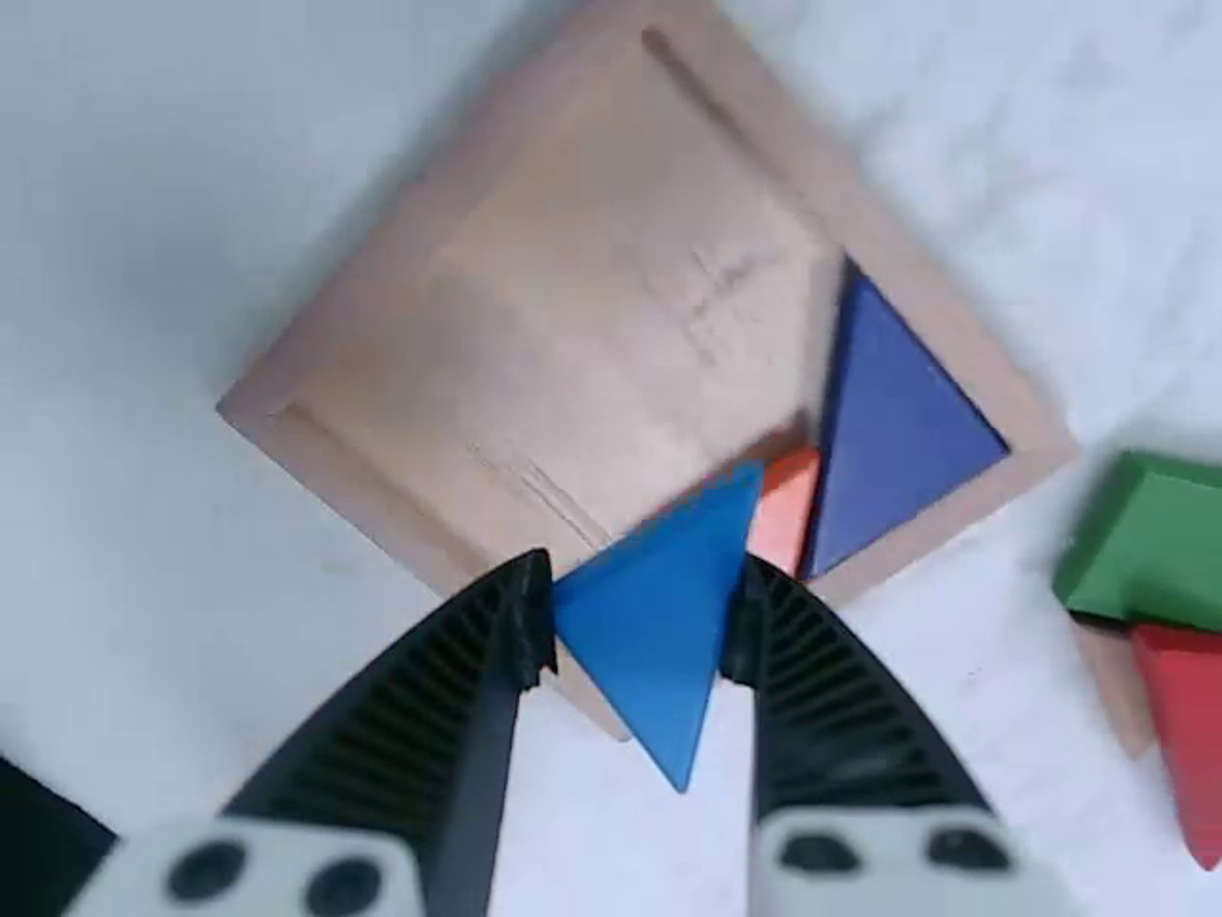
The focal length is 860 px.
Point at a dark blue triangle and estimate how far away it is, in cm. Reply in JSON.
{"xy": [898, 423], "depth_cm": 16.4}
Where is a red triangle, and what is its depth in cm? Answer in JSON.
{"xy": [1184, 709], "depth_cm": 18.2}
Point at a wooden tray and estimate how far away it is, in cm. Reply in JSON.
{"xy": [556, 344], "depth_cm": 16.6}
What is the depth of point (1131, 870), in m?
0.232
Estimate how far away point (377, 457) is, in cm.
17.9
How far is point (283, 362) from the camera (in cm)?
16.9
